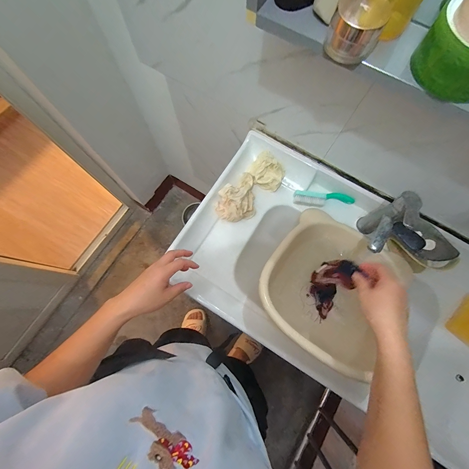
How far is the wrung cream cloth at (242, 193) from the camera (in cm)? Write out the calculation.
Edge pixels: (219, 218), (280, 163)
Physical size across the view ≈ 21.7 cm
Size in pixels = √((280 - 219)² + (218 - 163)²) = 82 px
Focal length ≈ 240 px
Distance = focal length × physical size / size in pixels = 240 × 21.7 / 82 = 63.5 cm
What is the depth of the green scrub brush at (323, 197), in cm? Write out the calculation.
Edge pixels: (293, 197), (355, 201)
Physical size across the view ≈ 17.0 cm
Size in pixels = √((355 - 293)² + (201 - 197)²) = 62 px
Distance = focal length × physical size / size in pixels = 240 × 17.0 / 62 = 65.8 cm
